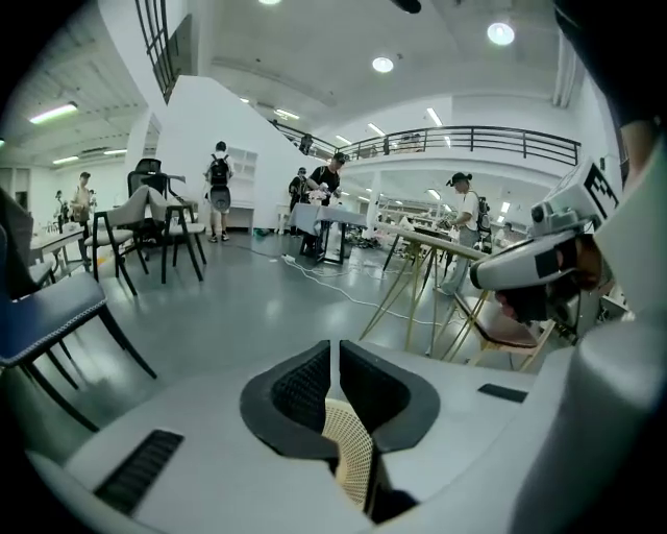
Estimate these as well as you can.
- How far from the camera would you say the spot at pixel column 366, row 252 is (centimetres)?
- The depth is 361.1cm.
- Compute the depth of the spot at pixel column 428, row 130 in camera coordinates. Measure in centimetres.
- It's roughly 350.6cm from the lens.
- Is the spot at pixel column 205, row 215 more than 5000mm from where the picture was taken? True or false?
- false
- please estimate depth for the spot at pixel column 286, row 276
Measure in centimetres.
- Around 165.9cm.
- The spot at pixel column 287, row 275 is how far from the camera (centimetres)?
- Depth: 168.1cm.
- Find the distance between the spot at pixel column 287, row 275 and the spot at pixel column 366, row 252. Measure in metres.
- approx 2.348m
